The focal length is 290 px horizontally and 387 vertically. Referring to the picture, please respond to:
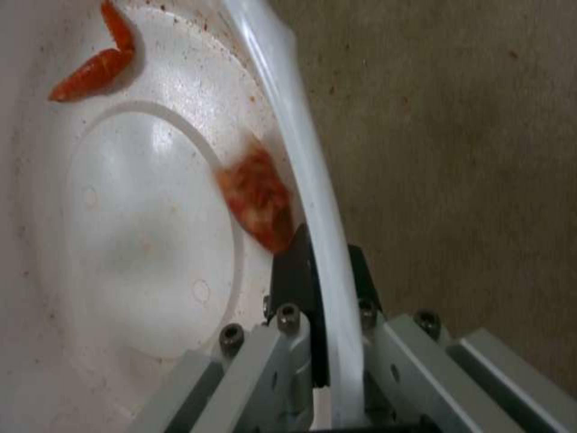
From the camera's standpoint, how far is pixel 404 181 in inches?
28.78

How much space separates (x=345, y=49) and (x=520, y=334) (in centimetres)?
64.2

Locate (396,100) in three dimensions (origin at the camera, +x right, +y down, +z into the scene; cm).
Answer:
(25.4, -20.9, 68.7)

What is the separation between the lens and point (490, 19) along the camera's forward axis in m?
0.576

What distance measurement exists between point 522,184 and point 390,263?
1.043 feet

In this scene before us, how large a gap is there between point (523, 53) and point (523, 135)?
0.382 feet

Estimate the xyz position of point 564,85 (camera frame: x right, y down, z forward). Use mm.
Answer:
(511, -187, 545)

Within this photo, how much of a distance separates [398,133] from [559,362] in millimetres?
520

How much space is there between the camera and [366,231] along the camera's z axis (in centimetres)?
80.9

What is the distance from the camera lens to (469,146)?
64.3 cm

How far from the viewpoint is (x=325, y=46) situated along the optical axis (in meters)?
0.715

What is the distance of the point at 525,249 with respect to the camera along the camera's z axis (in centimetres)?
63.3

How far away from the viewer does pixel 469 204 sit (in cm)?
67.5

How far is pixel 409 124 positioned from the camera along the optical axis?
0.691 metres

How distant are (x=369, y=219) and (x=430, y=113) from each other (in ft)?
0.796

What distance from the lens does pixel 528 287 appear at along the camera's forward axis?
2.129 feet

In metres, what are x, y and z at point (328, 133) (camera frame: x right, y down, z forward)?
(0.106, -0.169, 0.775)

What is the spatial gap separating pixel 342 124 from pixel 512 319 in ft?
1.722
